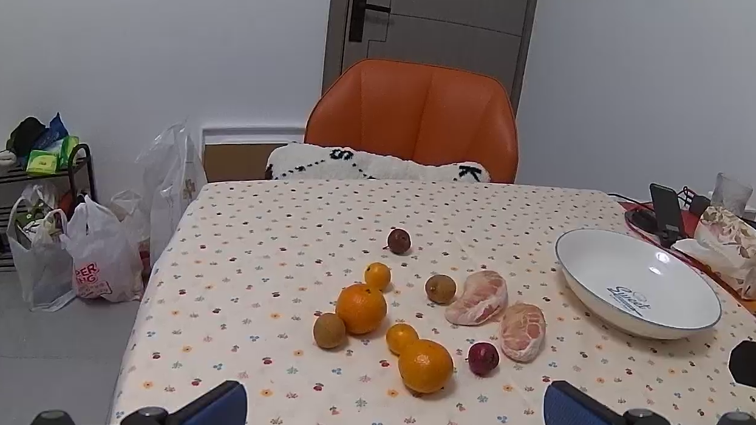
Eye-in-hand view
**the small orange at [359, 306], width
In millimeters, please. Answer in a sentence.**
In reality, the small orange at [359, 306] is 37 millimeters wide.

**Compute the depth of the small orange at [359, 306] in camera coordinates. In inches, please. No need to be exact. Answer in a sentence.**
Along the camera's viewing axis, the small orange at [359, 306] is 14 inches out.

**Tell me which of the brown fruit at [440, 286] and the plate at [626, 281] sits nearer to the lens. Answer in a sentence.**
Looking at the brown fruit at [440, 286] and the plate at [626, 281], what sits nearer the lens is the brown fruit.

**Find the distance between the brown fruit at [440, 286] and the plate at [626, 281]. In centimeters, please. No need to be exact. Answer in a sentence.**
From the brown fruit at [440, 286] to the plate at [626, 281] it is 24 centimeters.

